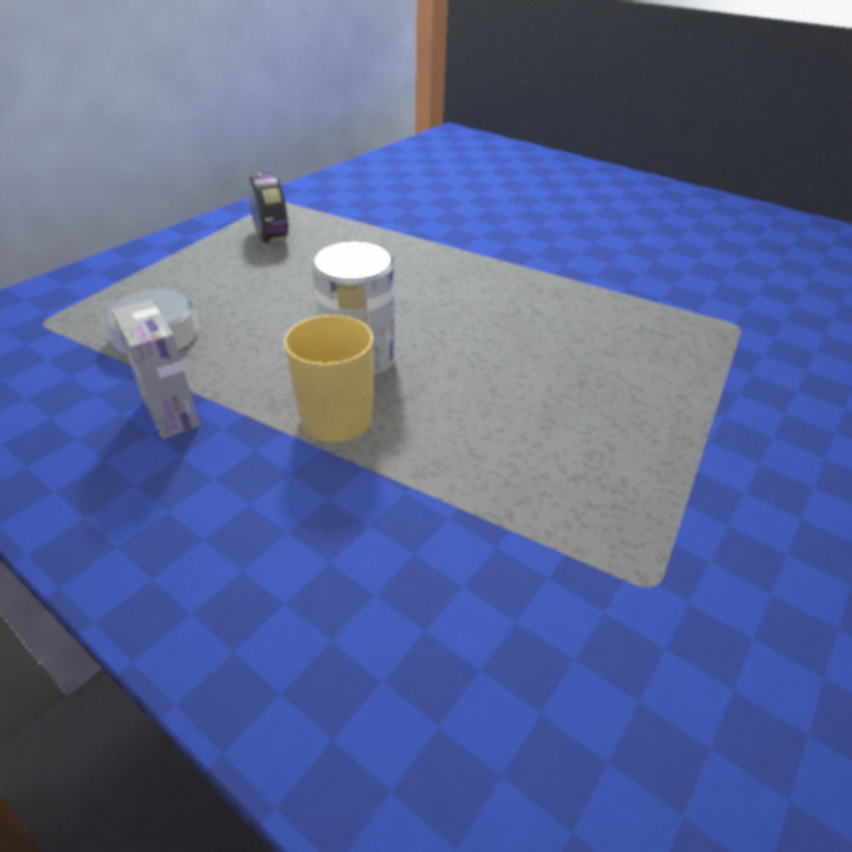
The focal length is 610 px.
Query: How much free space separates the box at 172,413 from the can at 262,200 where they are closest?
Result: 28.1 cm
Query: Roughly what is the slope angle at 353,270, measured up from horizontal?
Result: 1°
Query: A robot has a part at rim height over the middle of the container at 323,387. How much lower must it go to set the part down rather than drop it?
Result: 8.1 cm
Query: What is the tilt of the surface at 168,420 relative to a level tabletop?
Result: 89°
